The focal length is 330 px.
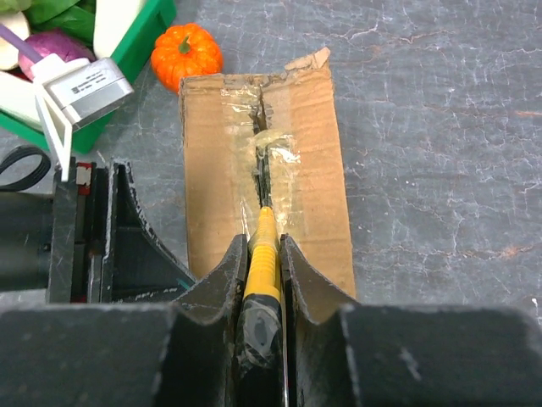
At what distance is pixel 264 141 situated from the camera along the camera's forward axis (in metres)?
0.251

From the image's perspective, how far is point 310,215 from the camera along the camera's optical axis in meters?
0.240

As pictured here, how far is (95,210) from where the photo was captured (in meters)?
0.186

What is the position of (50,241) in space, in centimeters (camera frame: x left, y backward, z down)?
(11.8, -17.7, 2.0)

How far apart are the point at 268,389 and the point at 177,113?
37.2 centimetres

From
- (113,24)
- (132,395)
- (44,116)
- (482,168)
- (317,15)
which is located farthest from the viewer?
(317,15)

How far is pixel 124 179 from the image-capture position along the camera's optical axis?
178mm

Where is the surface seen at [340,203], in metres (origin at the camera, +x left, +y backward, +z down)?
(-0.051, -0.241, 0.000)

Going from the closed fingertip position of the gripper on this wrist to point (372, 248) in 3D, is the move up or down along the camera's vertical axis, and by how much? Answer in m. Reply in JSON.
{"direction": "down", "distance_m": 0.031}

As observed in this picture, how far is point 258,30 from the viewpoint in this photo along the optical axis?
0.417 meters

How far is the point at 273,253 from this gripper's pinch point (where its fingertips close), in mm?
26

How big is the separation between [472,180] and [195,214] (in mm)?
324

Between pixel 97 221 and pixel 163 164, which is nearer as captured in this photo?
pixel 97 221

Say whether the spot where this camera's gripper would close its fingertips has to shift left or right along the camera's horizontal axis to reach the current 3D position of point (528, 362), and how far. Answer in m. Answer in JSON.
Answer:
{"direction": "right", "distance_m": 0.027}

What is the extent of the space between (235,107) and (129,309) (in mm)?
238

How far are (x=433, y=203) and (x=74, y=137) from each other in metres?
0.404

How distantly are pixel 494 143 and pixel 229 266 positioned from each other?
407 mm

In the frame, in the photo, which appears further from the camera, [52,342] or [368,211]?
[368,211]

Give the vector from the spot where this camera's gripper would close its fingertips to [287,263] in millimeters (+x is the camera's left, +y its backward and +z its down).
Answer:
(-8, 40, 1)

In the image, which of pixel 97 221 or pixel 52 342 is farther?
pixel 97 221

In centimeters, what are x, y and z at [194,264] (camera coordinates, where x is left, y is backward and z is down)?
(5.3, -23.5, 4.3)

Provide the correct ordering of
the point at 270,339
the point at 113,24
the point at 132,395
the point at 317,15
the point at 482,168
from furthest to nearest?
the point at 317,15 > the point at 482,168 > the point at 113,24 > the point at 270,339 > the point at 132,395

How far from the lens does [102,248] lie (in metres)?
0.175

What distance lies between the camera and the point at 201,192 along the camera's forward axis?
24.3 centimetres

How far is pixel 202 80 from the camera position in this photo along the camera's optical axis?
10.20 inches

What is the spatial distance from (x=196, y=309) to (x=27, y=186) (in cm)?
41.1

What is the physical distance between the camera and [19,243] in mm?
168
